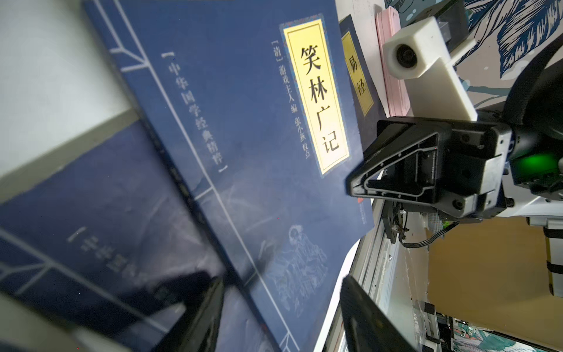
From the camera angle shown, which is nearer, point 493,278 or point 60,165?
point 60,165

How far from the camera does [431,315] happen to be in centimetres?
62.6

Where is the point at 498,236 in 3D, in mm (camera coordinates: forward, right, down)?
(707, 780, 217)

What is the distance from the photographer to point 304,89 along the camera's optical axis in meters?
0.126

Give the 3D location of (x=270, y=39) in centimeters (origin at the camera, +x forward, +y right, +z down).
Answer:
(10.7, -0.5, -6.7)

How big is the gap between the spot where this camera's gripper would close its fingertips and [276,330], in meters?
0.047

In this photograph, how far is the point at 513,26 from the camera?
0.417 m

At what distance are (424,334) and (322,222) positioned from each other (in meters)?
0.722

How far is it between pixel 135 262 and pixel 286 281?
8.4cm

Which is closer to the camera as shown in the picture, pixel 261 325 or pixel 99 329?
pixel 99 329

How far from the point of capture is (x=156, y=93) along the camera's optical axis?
7.1cm

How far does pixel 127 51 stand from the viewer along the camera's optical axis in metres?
0.066

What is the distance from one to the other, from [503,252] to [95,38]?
3.743 feet

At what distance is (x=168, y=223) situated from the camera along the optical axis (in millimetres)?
81

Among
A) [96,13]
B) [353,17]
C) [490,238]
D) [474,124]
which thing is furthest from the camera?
[490,238]

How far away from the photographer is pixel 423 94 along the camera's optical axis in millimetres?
172

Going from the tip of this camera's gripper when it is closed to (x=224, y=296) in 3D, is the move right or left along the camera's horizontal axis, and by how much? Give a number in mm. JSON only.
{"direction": "left", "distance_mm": 27}

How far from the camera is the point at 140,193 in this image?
74 millimetres

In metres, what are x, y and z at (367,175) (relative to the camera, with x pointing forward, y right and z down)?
(0.163, 0.071, 0.003)

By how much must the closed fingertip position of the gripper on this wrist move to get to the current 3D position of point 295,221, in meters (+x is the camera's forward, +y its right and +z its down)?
(0.033, 0.010, -0.021)

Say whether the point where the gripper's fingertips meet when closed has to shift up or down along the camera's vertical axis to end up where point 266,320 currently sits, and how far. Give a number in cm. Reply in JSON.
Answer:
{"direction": "down", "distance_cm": 3.0}

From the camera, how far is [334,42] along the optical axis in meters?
0.136

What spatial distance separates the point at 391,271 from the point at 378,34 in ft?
1.397

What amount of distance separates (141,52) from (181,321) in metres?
0.088

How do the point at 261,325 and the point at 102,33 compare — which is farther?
the point at 261,325

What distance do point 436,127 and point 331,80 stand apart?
9.1cm

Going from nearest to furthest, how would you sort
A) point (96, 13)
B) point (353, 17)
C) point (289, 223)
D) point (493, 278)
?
point (96, 13)
point (289, 223)
point (353, 17)
point (493, 278)
